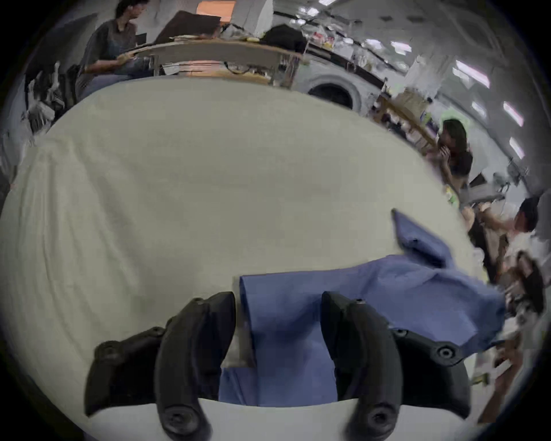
Need depth of pixel (269, 90) from the camera. A rough figure will do.
=> About 44 cm
Roughly how far is pixel (381, 127) from pixel (359, 213) in the actual scene? A rough figure will do.
=> About 82 cm
Is the distance from the camera to pixel (344, 274) smaller than the distance from the camera to pixel (232, 112)?
=> Yes
whats closer to the camera pixel (381, 127) or pixel (310, 197)
=> Pixel (310, 197)
Can you tell me whether pixel (359, 213) or pixel (133, 206) is closer to the camera?
=> Pixel (133, 206)
